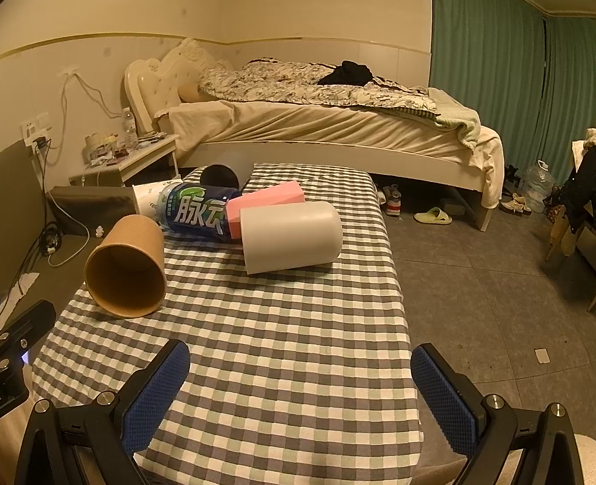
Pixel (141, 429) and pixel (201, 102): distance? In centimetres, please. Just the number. 177.6
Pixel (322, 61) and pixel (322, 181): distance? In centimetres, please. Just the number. 242.9
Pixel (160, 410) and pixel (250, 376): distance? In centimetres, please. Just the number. 13.0
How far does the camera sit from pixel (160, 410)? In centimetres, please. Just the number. 7.1
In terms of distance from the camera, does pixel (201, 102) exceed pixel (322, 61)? no
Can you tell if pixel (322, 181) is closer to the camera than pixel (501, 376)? yes
